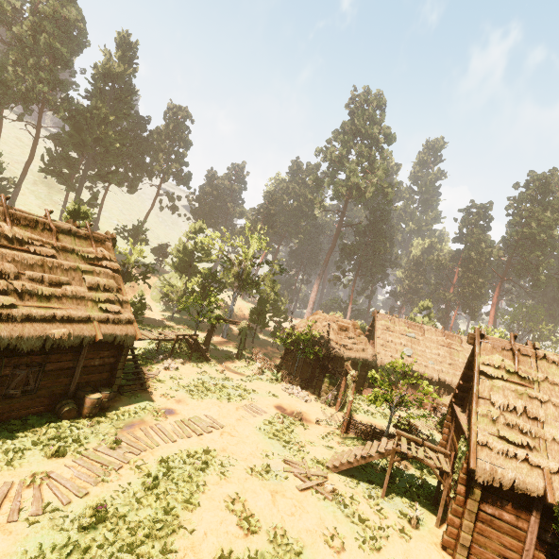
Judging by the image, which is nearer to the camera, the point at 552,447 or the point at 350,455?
the point at 552,447

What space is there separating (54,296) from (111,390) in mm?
5002

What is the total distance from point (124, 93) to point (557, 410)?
2282 inches

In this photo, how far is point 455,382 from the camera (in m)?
28.6

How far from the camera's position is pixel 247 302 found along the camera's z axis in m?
62.9

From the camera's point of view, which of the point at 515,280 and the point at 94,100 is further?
the point at 515,280

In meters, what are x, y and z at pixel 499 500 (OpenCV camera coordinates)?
(7.44, 7.48, 10.31)

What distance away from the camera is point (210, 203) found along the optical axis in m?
68.4

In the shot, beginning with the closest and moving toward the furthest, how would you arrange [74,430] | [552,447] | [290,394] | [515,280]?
[552,447]
[74,430]
[290,394]
[515,280]

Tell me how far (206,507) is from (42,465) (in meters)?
5.45

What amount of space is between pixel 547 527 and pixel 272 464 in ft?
31.6

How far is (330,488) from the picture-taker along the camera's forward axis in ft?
40.6

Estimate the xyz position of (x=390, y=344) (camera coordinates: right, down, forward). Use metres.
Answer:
(11.40, 6.57, 30.98)

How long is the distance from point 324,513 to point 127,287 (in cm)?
4020

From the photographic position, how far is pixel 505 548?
33.2ft

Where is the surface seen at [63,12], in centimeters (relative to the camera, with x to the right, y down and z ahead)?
(-2777, -3444, 3851)

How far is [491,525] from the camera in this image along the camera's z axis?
33.9ft

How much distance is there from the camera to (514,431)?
11.1 meters

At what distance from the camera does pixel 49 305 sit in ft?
40.5

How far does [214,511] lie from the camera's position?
1015cm

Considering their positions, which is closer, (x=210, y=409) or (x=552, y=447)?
(x=552, y=447)

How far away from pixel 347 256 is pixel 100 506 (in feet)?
195

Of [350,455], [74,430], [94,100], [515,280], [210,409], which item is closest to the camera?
[74,430]
